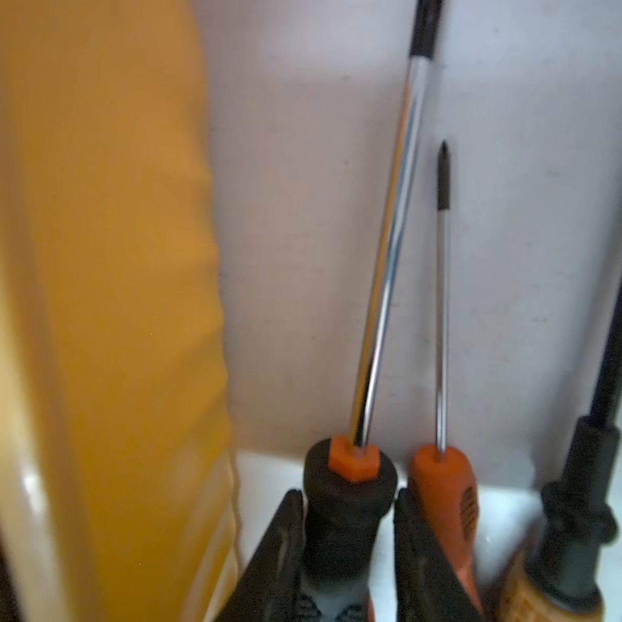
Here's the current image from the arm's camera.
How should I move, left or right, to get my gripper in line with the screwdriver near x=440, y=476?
right

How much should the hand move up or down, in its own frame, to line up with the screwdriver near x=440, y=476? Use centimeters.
up: 1.2

